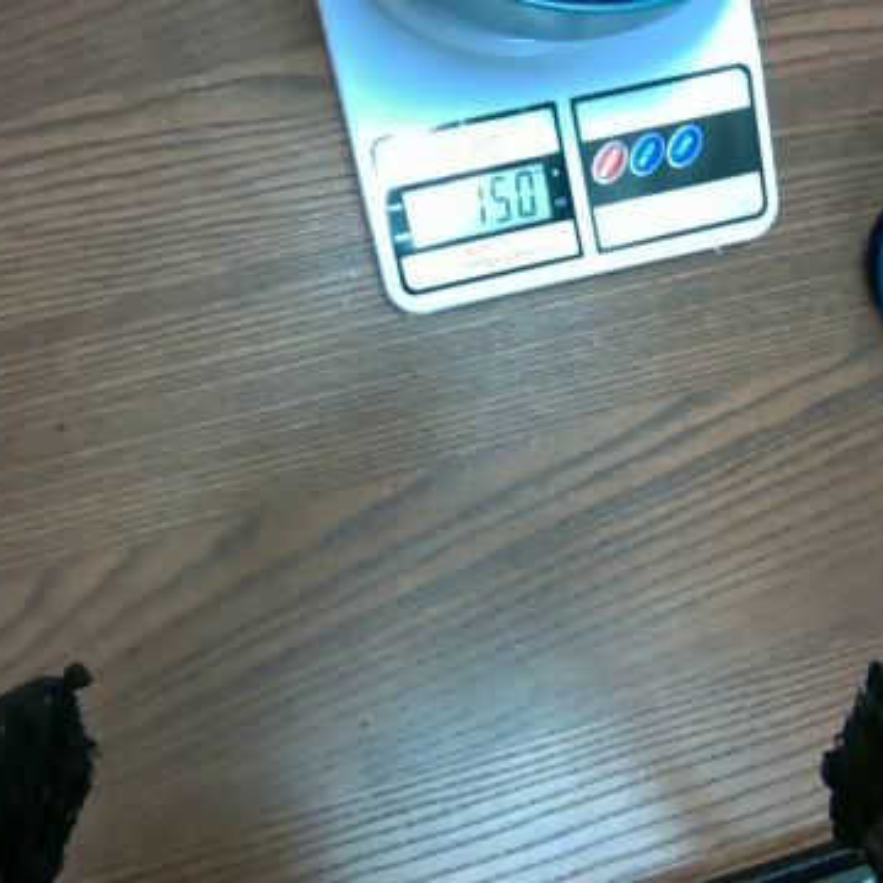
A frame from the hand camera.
[request] how long the scale display at [484, 204] is?
[A] 1.3 inches [B] 0.9 inches [C] 3.2 inches [D] 2.1 inches
[reply] D
[request] How much is the width of the scale display at [484, 204]?
[A] 5.7 inches [B] 1.6 inches [C] 3.0 inches [D] 0.8 inches
[reply] D
